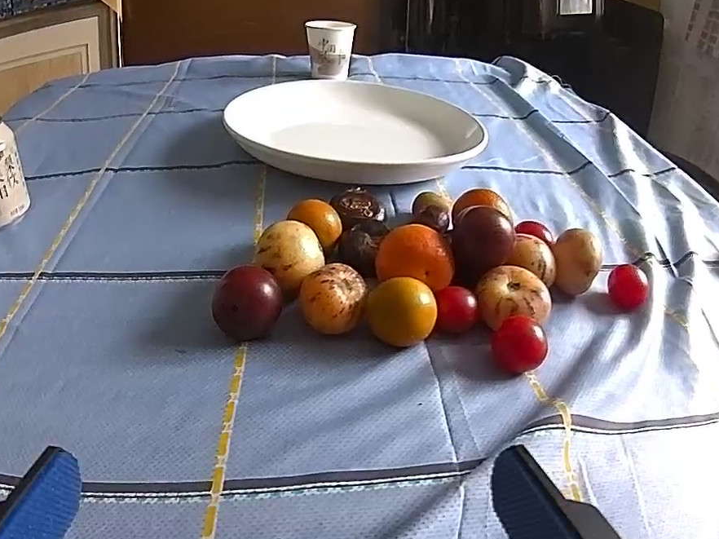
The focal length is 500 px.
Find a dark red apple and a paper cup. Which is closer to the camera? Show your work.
Dark red apple: pixel (244, 302), depth ~ 26.5 cm
Paper cup: pixel (326, 37), depth ~ 63.2 cm
Comparison: 26.5 < 63.2
Closer: dark red apple
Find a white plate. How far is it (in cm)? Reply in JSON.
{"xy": [322, 130], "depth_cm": 50.8}
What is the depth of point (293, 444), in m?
0.216
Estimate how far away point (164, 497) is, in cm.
19.4
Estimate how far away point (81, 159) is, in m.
0.480
